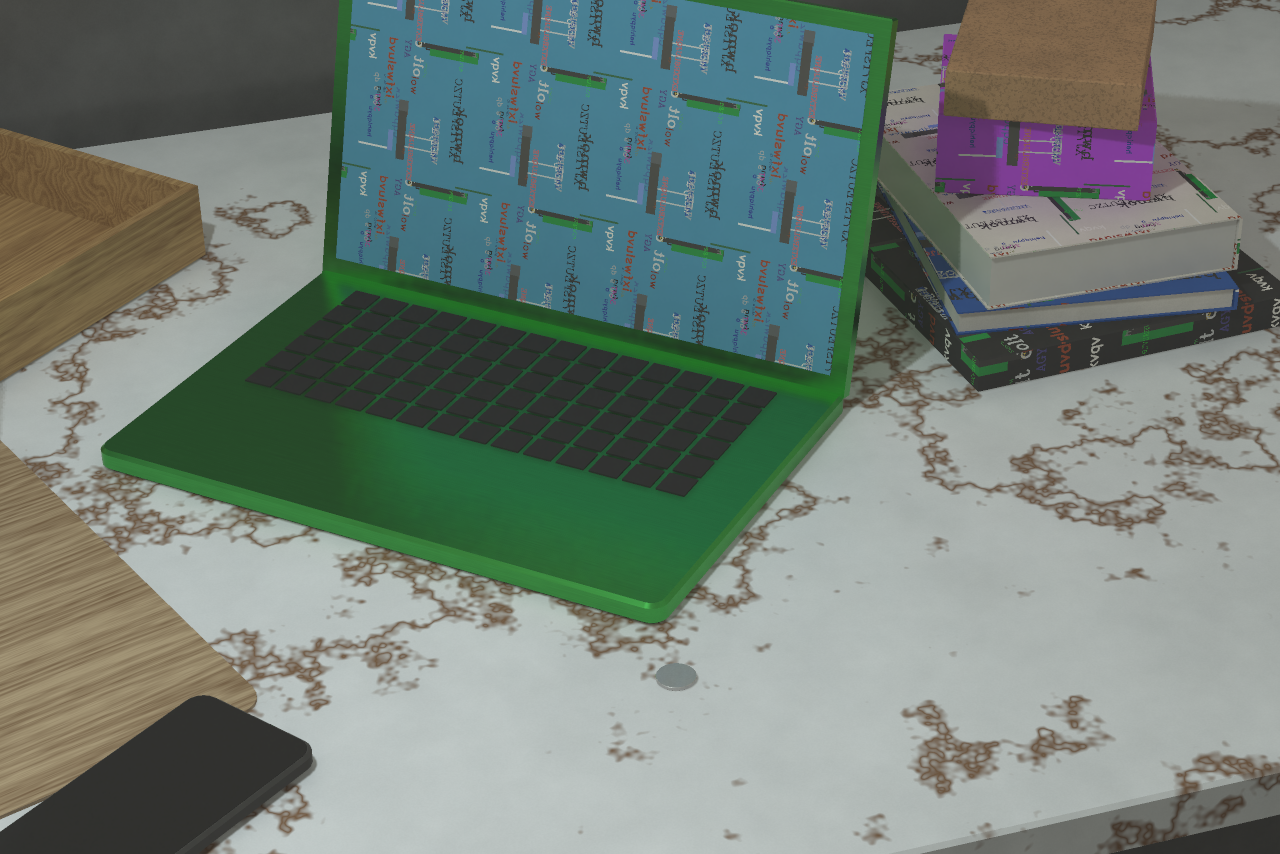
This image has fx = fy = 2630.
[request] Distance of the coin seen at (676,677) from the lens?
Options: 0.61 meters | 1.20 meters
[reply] 1.20 meters
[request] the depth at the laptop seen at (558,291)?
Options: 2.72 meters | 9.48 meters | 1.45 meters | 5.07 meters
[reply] 1.45 meters
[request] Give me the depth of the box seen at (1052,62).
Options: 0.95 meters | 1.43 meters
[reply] 1.43 meters
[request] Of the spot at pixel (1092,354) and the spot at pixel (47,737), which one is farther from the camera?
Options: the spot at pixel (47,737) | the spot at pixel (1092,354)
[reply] the spot at pixel (1092,354)
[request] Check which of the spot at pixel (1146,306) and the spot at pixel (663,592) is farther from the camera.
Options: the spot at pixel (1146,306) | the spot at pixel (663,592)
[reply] the spot at pixel (1146,306)
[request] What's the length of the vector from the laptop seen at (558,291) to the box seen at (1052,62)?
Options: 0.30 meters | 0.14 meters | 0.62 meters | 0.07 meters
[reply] 0.30 meters
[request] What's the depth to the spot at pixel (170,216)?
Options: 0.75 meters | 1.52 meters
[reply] 1.52 meters
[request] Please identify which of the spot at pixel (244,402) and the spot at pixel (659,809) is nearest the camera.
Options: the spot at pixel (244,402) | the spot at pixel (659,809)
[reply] the spot at pixel (659,809)
